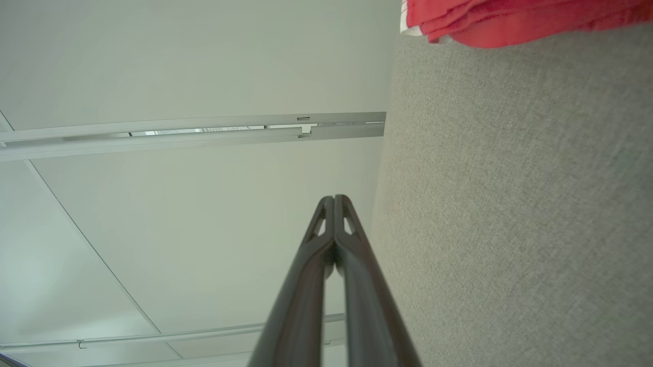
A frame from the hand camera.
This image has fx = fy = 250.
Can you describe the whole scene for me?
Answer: The dark tips of a gripper, held close together, point into the view from the bottom edge. A grey, fabric-like surface fills the right side, with some red cloth at the top right corner. On the left are large pale panels separated by lighter strips.
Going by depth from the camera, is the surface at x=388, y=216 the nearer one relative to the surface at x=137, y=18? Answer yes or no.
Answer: yes
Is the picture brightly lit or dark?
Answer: Fairly bright, with soft, even light
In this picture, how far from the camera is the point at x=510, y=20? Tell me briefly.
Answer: Estimated at 95mm.
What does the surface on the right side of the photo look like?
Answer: Grey, with a fabric-like texture
